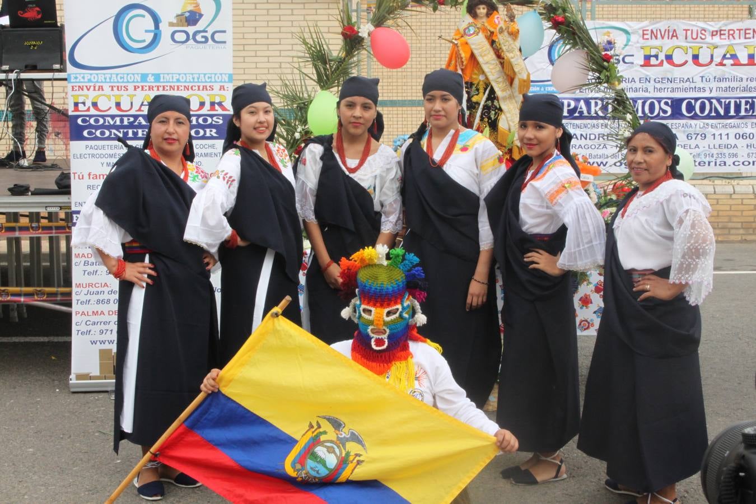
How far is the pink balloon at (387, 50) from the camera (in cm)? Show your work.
Edges: (390, 28), (390, 69)
Physical span ≈ 25.9 cm
Span in pixels = 69 - 28 = 41 px
Focal length ≈ 840 px
Distance from the camera = focal length × physical span / span in pixels = 840 × 25.9 / 41 = 530.6 cm
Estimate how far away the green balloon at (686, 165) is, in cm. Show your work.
Edges: (682, 148), (686, 181)
Physical span ≈ 20.6 cm
Span in pixels = √((686 - 682)² + (181 - 148)²) = 33 px
Distance from the camera = focal length × physical span / span in pixels = 840 × 20.6 / 33 = 524.4 cm
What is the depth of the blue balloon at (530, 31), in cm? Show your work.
Edges: (528, 11), (532, 55)
Physical span ≈ 28.5 cm
Span in pixels = √((532 - 528)² + (55 - 11)²) = 44 px
Distance from the camera = focal length × physical span / span in pixels = 840 × 28.5 / 44 = 544.1 cm
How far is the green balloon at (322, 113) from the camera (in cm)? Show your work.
Edges: (322, 90), (322, 135)
Physical span ≈ 27.7 cm
Span in pixels = 135 - 90 = 45 px
Distance from the camera = focal length × physical span / span in pixels = 840 × 27.7 / 45 = 517.1 cm
